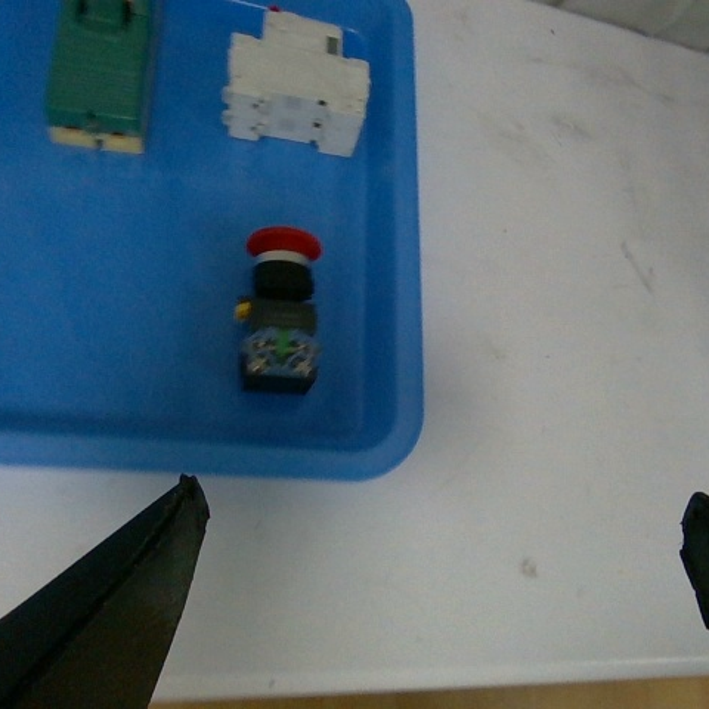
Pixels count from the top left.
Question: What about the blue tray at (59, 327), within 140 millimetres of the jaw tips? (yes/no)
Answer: No

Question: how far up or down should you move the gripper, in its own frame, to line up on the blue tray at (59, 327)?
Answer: Down 54 millimetres

